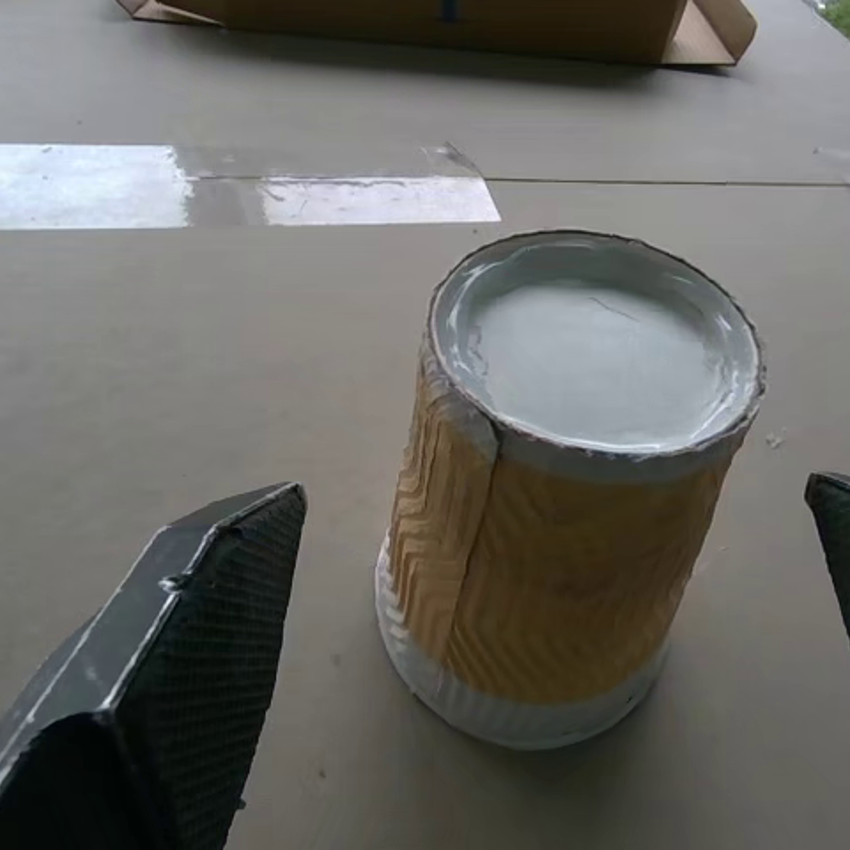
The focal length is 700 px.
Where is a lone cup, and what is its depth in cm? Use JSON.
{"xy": [562, 487], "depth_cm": 9.4}
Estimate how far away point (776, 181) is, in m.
0.325
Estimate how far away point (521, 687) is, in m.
0.126
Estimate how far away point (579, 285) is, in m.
0.122
